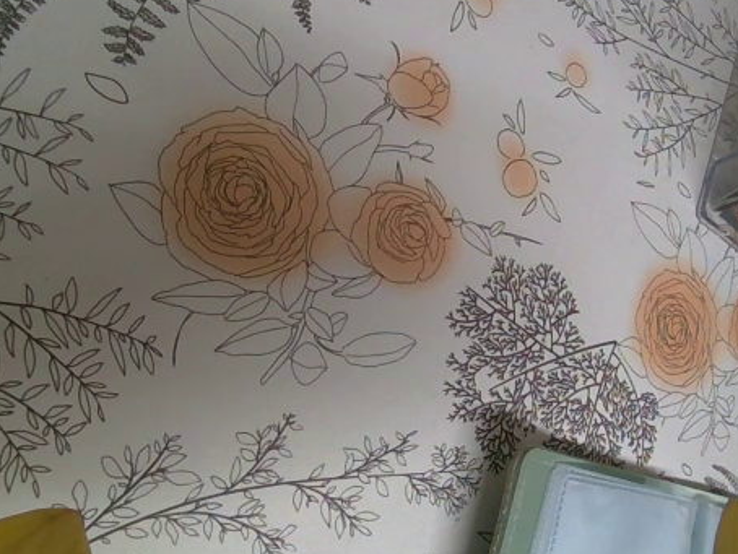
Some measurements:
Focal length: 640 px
Seen from the camera, pixel (151, 515) lies at a depth of 131 millimetres.
Between pixel (23, 177) and pixel (716, 218), the nearer to the camera turns out to be pixel (23, 177).
The z-distance from the camera to the worktop at (108, 366) is 131 millimetres.
From the viewpoint of this photo, pixel (186, 436) is 136 millimetres away.
Pixel (366, 455) appears at a camera distance of 154 millimetres.
